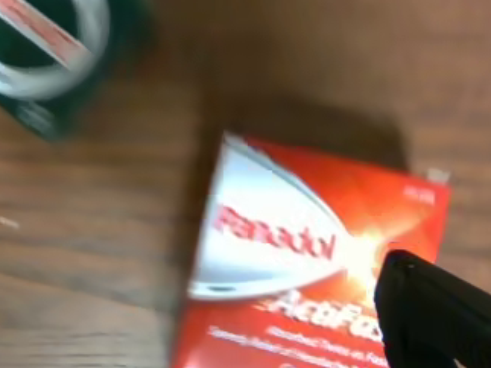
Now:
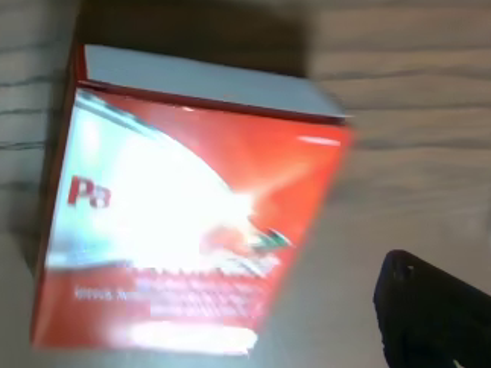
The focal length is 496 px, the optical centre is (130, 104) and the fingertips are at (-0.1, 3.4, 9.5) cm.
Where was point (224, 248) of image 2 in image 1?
[348, 298]
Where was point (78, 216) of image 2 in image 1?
[222, 243]
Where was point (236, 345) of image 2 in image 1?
out of view
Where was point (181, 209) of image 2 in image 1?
[307, 247]
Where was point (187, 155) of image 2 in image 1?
[311, 197]
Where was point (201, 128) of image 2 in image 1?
[321, 173]
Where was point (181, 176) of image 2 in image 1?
[306, 215]
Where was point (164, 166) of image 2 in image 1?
[293, 204]
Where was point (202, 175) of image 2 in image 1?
[325, 217]
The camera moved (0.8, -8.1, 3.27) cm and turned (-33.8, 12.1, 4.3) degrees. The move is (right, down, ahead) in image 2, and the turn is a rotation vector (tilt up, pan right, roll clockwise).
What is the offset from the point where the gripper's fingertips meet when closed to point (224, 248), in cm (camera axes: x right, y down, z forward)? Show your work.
Match in image 1: (348, 298)
Lens distortion: small
With the camera's turn undone = (348, 298) rotated by (33.8, -12.1, -4.3) degrees = (226, -20)
Shift in y = -20 − 248 = -268 px
Pixels from centre = -20 − 104 = -124 px
Depth = (focal length × move down − pixels from centre × move ahead) ÷ shift = (496 × (-8.1) − (-124) × 3.27) ÷ (-268) = (-4017.6 − (-405.48)) ÷ (-268) = -3612.12 ÷ (-268) = 13.5 cm
Right of the camera = (x − centre x) × depth ÷ focal length = (224 − 130) × 13.5 ÷ 496 = 2.6 cm
Down from the camera = (y − centre y) × depth ÷ focal length = (248 − 104) × 13.5 ÷ 496 = 3.9 cm
Offset = (right, down, depth) − fingertips = (2.6, 3.9, 13.5) − (-0.1, 3.4, 9.5) = (2.7, 0.5, 4.0) cm
Between the fingers? no
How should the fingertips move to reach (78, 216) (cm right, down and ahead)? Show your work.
Match in image 1: (222, 243)
Lens distortion: small
With the camera's turn undone = (222, 243) rotated by (33.8, -12.1, -4.3) degrees = (113, -63)
Shift in y = -63 − 216 = -279 px
Pixels from centre = -63 − 104 = -167 px
Depth = (focal length × move down − pixels from centre × move ahead) ÷ shift = (496 × (-8.1) − (-167) × 3.27) ÷ (-279) = (-4017.6 − (-546.09)) ÷ (-279) = -3471.51 ÷ (-279) = 12.4 cm
Right of the camera = (x − centre x) × depth ÷ focal length = (78 − 130) × 12.4 ÷ 496 = -1.3 cm
Down from the camera = (y − centre y) × depth ÷ focal length = (216 − 104) × 12.4 ÷ 496 = 2.8 cm
Offset = (right, down, depth) − fingertips = (-1.3, 2.8, 12.4) − (-0.1, 3.4, 9.5) = (-1.2, -0.6, 2.9) cm
Between the fingers? no
